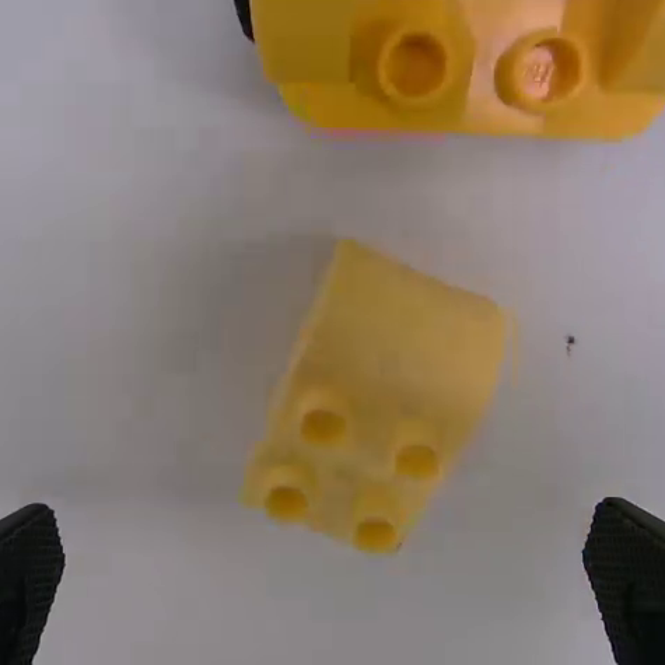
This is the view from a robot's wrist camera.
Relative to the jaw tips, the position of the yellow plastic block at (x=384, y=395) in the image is higher.
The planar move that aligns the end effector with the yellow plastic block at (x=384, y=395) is 0.010 meters to the right and 0.024 meters up.
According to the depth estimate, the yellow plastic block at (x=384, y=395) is 0.089 meters from the camera.
